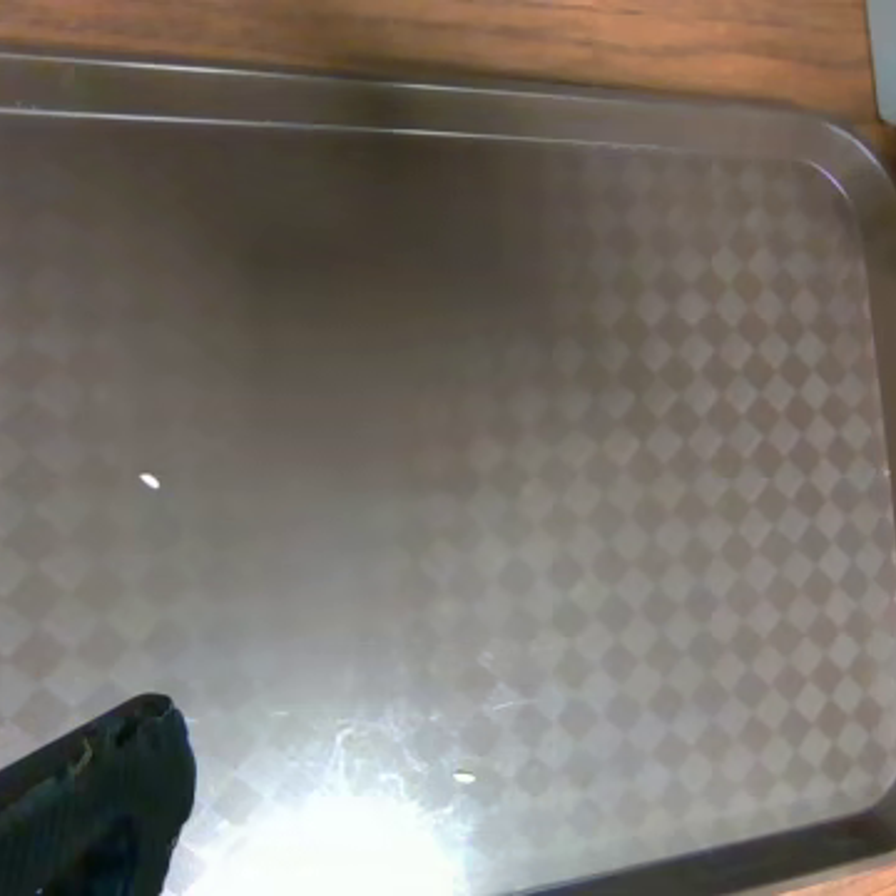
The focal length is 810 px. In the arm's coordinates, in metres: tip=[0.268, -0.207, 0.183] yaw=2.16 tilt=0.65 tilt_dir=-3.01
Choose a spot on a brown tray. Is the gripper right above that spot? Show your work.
Brown tray: pixel (344, 406)
Spot straight below the gripper: (376, 610)
Gap right in the picture: about -0.013 m
Gap up in the picture: about 0.069 m
Picture right, in the arm's axes = (cos(yaw), sin(yaw)) = (cos(2.16), sin(2.16)) = (-0.556, 0.831)
Picture up, in the arm's axes = (-sin(yaw), cos(yaw)) = (-0.831, -0.556)
Move = gap right * picture right + gap up * picture up = -0.013 * (-0.556, 0.831) + 0.069 * (-0.831, -0.556) = (-0.050, -0.049) m
Goal = tip + move = (0.268, -0.207) + (-0.050, -0.049) = (0.218, -0.256) m
Length of the move = sqrt((-0.050)^2 + (-0.049)^2) = 0.070 m
Lined up (within 0.02 m)? 0.070 >= 0.02, so no
